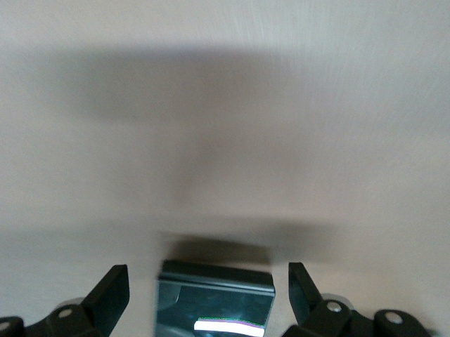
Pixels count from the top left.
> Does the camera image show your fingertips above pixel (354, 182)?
no
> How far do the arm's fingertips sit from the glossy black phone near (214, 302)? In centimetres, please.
1.9 centimetres
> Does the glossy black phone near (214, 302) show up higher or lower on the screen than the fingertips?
lower
